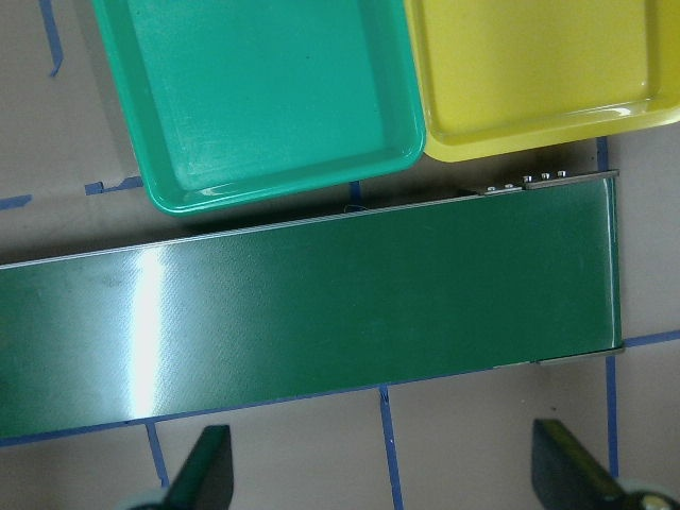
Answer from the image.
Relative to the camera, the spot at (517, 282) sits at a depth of 41.6 cm.
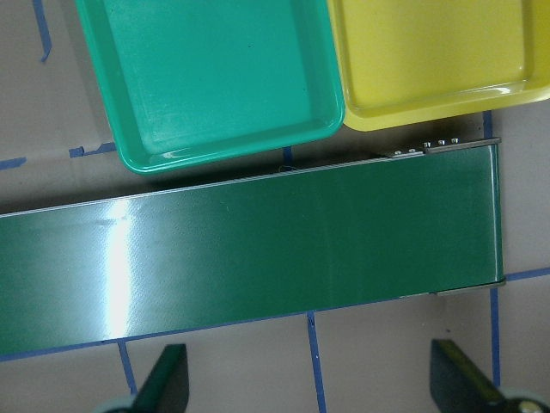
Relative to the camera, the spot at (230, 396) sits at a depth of 52.8 cm.
